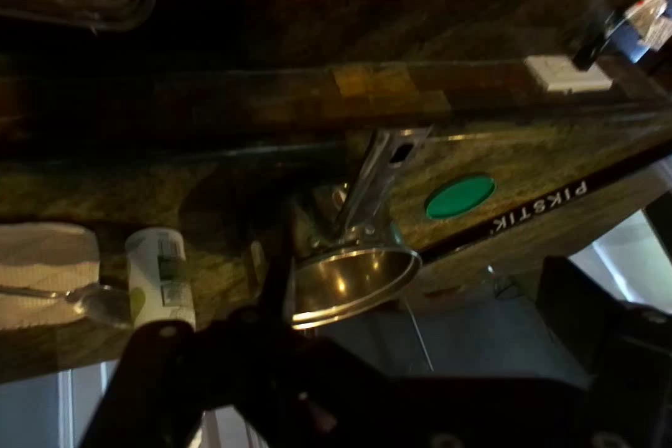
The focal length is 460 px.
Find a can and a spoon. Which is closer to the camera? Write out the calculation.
Can: pixel (160, 294), depth ≈ 38.7 cm
Spoon: pixel (97, 300), depth ≈ 47.2 cm
Compare the depths: 38.7 < 47.2
Closer: can
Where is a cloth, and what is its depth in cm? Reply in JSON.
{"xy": [39, 256], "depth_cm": 38.9}
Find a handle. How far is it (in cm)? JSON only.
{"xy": [396, 142], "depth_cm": 24.2}
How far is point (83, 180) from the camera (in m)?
0.341
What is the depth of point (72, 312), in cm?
49.9
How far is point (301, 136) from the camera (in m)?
0.391
